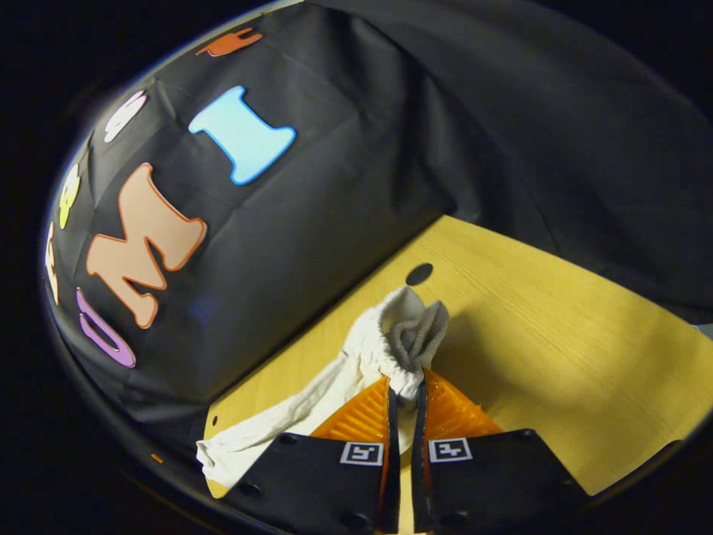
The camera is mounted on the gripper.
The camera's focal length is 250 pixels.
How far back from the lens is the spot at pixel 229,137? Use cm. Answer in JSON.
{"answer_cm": 38.6}
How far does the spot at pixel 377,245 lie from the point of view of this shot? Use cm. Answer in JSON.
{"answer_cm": 52.9}
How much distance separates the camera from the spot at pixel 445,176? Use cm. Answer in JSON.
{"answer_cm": 49.7}
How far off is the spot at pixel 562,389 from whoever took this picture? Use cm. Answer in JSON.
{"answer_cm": 11.4}
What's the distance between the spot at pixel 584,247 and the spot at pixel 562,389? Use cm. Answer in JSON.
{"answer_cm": 69.2}
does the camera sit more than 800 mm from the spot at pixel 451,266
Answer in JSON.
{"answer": false}
